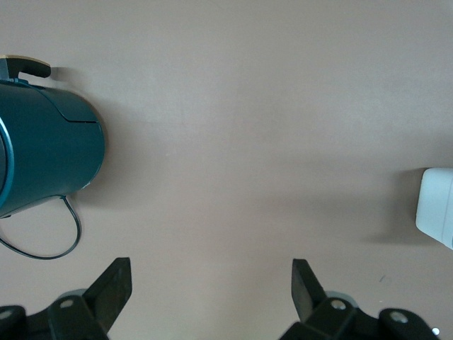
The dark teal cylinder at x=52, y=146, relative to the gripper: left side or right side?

Left.

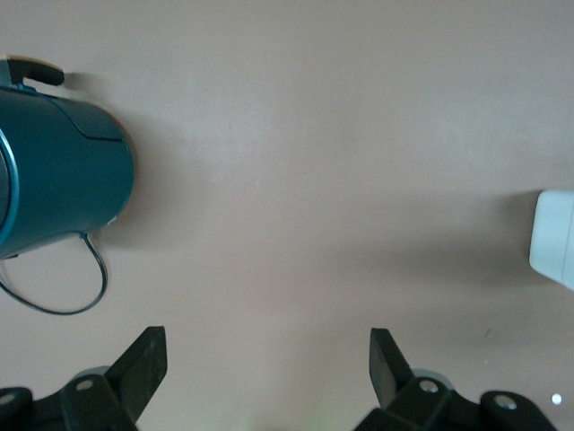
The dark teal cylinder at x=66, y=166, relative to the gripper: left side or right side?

Left.

